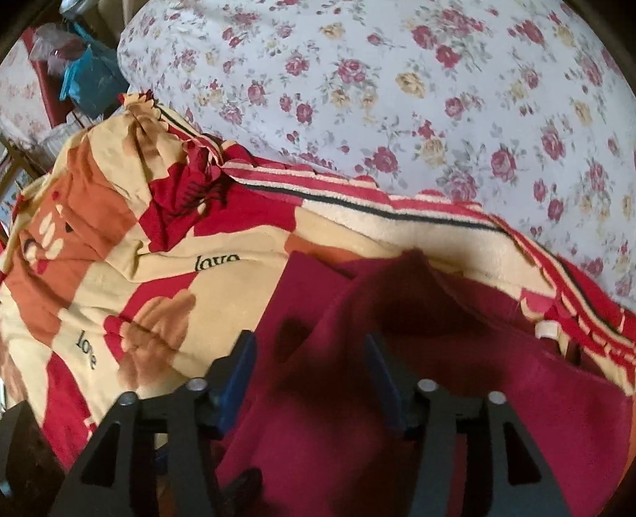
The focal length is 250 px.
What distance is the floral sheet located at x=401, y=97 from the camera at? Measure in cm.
Close to 17.6 cm.
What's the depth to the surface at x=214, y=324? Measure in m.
Looks like 0.180 m.
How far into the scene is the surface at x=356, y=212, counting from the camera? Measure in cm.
Its depth is about 22.7 cm.
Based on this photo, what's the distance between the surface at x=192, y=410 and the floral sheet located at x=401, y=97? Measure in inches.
My estimate is 9.8 in.
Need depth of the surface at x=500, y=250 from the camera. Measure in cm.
Approximately 17.7 cm.
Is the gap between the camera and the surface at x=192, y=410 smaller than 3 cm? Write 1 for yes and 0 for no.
0
